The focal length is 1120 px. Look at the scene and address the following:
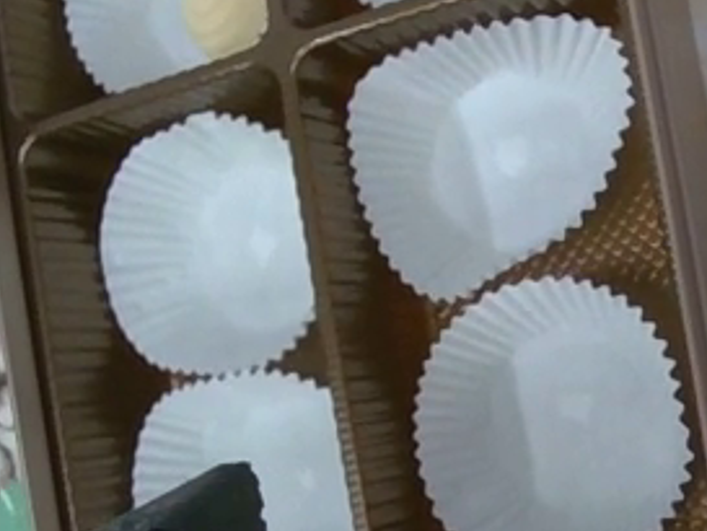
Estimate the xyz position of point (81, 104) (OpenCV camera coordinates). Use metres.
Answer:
(-0.080, -0.049, 0.377)

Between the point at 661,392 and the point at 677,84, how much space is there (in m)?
0.08

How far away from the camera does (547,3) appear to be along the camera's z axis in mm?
296

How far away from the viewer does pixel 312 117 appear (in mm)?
316

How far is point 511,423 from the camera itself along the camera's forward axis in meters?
0.32

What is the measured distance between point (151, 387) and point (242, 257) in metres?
0.05

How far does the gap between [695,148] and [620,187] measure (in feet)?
0.08

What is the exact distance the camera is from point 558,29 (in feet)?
0.99

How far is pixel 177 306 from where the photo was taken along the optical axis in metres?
0.37

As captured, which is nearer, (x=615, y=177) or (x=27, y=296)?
(x=615, y=177)

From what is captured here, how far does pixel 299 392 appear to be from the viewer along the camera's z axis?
0.33m

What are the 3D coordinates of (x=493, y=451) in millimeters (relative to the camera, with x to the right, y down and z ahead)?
(40, 53, 316)

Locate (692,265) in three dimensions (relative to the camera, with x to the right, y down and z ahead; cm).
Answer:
(7.9, 0.0, 25.4)

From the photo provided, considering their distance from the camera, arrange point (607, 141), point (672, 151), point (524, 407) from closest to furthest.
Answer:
point (672, 151) → point (607, 141) → point (524, 407)

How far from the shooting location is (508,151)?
328mm

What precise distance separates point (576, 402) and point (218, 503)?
0.631 ft

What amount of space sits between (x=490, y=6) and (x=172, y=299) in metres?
0.14

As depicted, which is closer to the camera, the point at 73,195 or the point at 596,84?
the point at 596,84

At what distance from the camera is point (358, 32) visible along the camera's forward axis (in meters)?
0.31

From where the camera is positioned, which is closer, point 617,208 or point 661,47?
point 661,47

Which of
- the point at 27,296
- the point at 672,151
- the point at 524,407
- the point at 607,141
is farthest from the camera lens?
the point at 27,296

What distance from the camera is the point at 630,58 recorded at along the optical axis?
262mm

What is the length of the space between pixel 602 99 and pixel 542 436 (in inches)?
3.80
